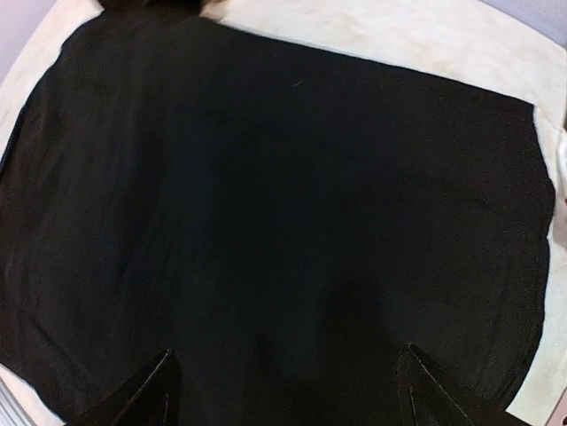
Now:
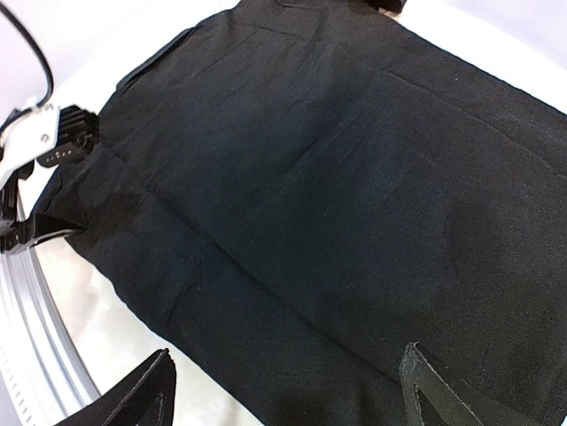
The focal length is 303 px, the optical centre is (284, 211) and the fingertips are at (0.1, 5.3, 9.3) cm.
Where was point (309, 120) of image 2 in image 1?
[122, 226]
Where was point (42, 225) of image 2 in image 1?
out of view
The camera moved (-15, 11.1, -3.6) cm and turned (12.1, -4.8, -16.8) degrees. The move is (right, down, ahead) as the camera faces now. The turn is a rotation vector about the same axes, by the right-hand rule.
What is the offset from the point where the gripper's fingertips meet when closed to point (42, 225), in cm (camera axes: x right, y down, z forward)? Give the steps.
Match in image 1: out of view, so can't triangulate
Depth by eye ≈ 19.2 cm
Right of the camera ≈ -19.9 cm
Down from the camera ≈ 1.1 cm
Offset = (right, down, depth) - fingertips = (-19.9, 1.1, 19.2) - (0.1, 5.3, 9.3) = (-20.0, -4.2, 9.9) cm
Would closing now pinch that exact spot? no
